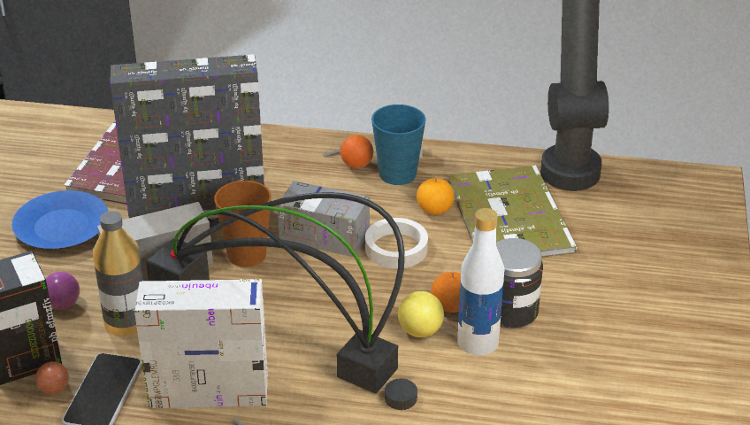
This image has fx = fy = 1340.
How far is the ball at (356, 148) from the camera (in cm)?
230.3
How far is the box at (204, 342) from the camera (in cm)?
176.9
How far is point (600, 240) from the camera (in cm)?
213.0
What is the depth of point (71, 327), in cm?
196.4
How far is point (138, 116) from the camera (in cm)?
200.7
